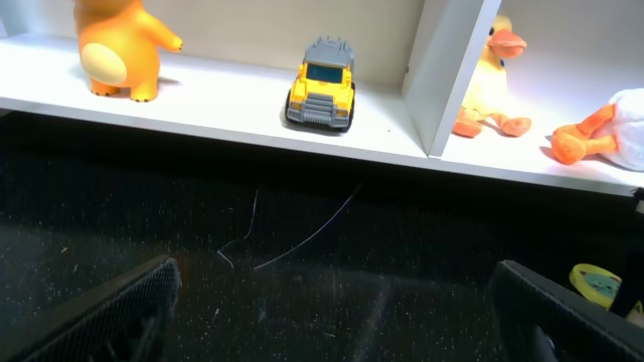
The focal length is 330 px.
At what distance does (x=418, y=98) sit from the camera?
1.223 ft

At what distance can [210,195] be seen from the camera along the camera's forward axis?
14.31 inches

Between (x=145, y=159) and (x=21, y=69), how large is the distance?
148 millimetres

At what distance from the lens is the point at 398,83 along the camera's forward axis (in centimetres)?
47.5

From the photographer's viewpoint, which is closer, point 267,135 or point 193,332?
point 193,332

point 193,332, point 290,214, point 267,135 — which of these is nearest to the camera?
point 193,332

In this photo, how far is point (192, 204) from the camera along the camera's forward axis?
0.346m

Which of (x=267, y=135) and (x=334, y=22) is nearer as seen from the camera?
(x=267, y=135)

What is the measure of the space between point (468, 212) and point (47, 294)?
424 millimetres

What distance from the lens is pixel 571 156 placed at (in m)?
0.326

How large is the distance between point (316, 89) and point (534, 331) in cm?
25.8

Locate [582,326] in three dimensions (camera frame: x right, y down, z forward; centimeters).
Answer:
(5.1, 2.7, 6.1)

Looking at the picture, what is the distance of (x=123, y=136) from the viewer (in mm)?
442

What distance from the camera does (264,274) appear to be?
0.284 metres

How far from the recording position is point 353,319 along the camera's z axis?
25.9cm

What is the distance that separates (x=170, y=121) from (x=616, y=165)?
0.444m

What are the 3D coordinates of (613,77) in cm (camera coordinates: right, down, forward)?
(37.1, -12.9, 40.2)

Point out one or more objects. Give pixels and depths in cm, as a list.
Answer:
- rattle drum (596,284): 31.7 cm
